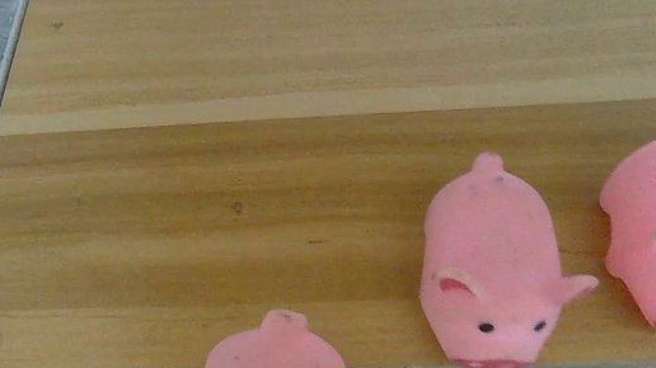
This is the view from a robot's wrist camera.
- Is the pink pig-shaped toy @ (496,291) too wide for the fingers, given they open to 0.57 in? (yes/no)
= Yes
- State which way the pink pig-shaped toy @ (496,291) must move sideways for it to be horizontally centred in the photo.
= left
